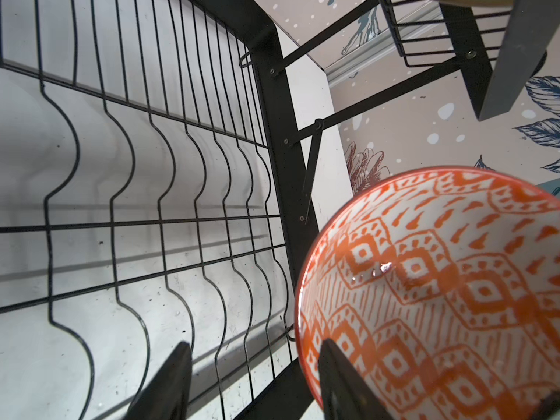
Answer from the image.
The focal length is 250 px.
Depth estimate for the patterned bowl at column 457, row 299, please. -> 140 mm.
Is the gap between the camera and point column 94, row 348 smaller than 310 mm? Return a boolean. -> True
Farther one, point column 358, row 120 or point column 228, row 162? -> Point column 358, row 120.
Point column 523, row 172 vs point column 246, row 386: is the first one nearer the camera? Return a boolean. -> False
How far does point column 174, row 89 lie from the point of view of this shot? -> 223 mm.
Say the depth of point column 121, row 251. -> 165 mm.
